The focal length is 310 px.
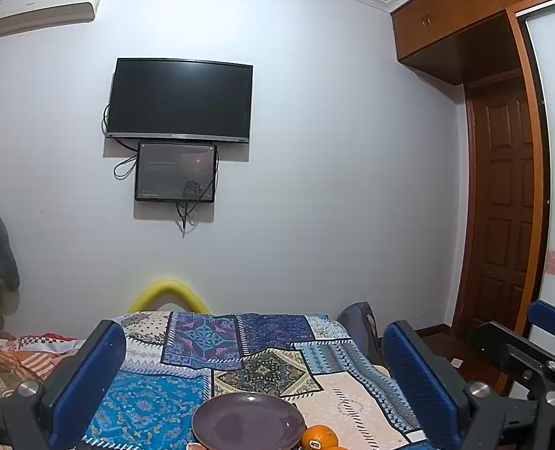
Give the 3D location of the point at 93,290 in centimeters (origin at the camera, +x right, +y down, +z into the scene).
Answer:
(-96.1, 34.2, 139.6)

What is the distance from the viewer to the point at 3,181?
1.18 m

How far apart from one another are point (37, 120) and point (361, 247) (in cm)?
203.4

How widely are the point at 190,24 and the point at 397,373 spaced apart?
187.8 centimetres

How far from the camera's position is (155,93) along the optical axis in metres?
1.37

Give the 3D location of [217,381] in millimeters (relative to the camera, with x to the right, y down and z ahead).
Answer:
(-131, 350, 623)

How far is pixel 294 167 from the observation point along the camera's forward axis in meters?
1.70

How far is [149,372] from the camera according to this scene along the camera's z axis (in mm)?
597

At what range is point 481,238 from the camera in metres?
1.95

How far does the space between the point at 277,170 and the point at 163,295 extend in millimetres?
897

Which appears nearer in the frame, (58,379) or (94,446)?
(58,379)

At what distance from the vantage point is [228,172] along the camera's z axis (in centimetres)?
158.7

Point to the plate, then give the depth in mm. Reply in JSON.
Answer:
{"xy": [224, 419], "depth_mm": 473}

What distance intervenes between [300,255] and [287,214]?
0.24 meters

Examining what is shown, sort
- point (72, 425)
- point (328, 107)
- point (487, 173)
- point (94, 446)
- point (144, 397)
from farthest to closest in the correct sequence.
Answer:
point (487, 173), point (328, 107), point (144, 397), point (94, 446), point (72, 425)

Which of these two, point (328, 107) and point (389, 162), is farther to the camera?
point (389, 162)

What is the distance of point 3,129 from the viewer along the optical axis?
3.772 ft

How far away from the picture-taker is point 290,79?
1.65 m
